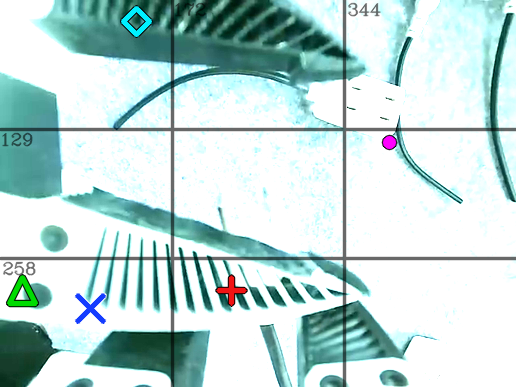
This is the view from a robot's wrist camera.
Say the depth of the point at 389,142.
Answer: 24.5 cm
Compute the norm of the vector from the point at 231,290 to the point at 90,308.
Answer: 2.7 cm
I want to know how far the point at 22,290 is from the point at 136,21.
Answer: 5.2 cm
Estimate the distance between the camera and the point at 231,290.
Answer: 7.7 cm
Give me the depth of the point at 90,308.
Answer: 6.9 cm
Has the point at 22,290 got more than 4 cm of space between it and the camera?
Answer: yes
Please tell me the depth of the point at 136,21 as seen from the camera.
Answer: 6.9 cm
